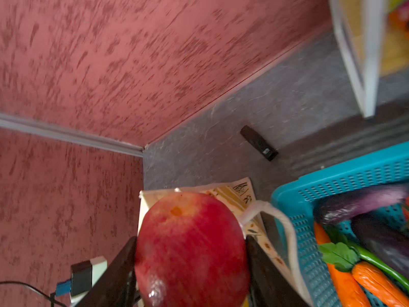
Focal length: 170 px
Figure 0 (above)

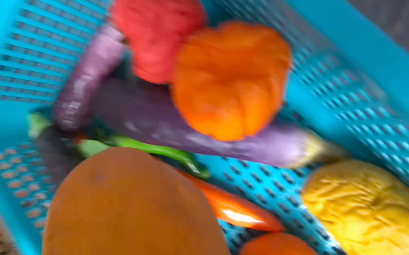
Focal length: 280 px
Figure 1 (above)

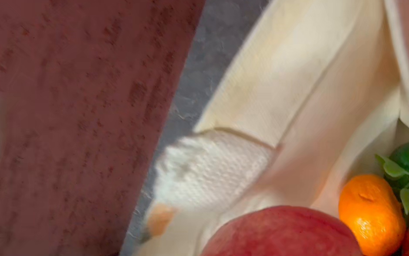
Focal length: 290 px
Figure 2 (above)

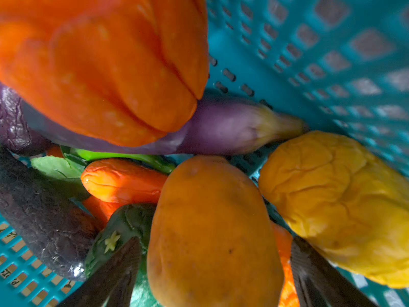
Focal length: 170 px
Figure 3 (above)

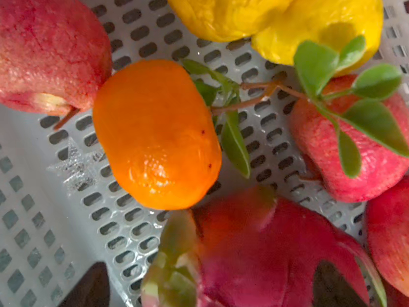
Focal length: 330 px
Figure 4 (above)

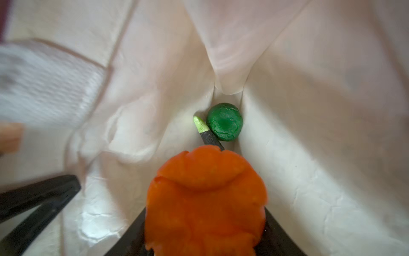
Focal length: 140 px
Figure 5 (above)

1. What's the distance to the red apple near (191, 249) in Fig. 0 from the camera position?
About 7.2 cm.
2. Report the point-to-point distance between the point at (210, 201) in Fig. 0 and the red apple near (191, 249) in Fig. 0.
Around 2.5 cm.
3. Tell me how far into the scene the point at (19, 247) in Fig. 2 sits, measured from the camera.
Close to 53.2 cm.
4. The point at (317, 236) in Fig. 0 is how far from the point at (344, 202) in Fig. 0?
About 8.0 cm, straight-line.
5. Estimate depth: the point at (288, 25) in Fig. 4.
Looks like 14.9 cm.
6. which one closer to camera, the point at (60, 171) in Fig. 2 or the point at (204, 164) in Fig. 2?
That would be the point at (204, 164) in Fig. 2.
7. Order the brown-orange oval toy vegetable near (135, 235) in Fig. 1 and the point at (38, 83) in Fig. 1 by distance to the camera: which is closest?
the brown-orange oval toy vegetable near (135, 235) in Fig. 1
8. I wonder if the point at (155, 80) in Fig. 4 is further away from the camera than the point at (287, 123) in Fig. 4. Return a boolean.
False
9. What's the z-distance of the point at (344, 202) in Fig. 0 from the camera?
It's roughly 32.7 cm from the lens.
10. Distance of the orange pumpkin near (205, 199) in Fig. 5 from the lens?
I'd say 7.0 cm.
